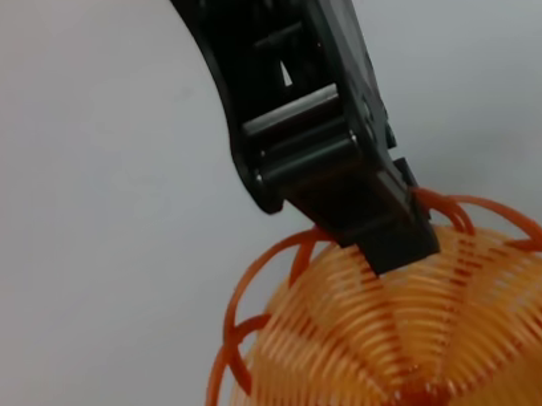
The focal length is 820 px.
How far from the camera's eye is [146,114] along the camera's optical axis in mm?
367

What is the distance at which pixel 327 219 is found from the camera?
0.154m

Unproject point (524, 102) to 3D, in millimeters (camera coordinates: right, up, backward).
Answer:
(108, 43, -356)

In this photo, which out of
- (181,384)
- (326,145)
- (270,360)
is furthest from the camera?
(181,384)

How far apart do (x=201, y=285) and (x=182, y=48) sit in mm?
109

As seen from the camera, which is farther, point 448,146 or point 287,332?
point 448,146

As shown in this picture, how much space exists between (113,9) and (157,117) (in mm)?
58

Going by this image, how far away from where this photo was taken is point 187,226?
0.354 meters

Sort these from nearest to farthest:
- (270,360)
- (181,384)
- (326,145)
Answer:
(326,145), (270,360), (181,384)

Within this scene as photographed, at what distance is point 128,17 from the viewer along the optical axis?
1.244 feet

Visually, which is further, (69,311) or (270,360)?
(69,311)

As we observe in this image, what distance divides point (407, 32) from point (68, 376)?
208mm

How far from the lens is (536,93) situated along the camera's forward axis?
357 millimetres

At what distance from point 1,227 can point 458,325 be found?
0.227 m

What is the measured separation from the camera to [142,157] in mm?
363

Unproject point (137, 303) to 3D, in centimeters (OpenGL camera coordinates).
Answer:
(-5.6, -4.2, -34.8)

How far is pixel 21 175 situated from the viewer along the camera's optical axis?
364 mm

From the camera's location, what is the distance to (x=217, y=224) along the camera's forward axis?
0.353 meters

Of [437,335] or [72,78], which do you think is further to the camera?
[72,78]

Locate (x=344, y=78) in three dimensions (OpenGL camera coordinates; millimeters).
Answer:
(12, 20, -132)

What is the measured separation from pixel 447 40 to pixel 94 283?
18.6 cm

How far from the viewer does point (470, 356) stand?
20.3cm

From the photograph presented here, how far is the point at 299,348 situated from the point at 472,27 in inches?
8.51
